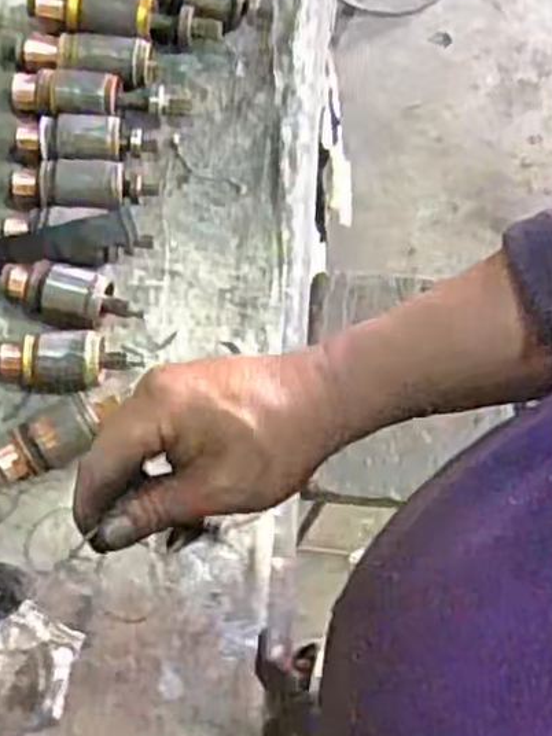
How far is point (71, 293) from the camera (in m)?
0.881
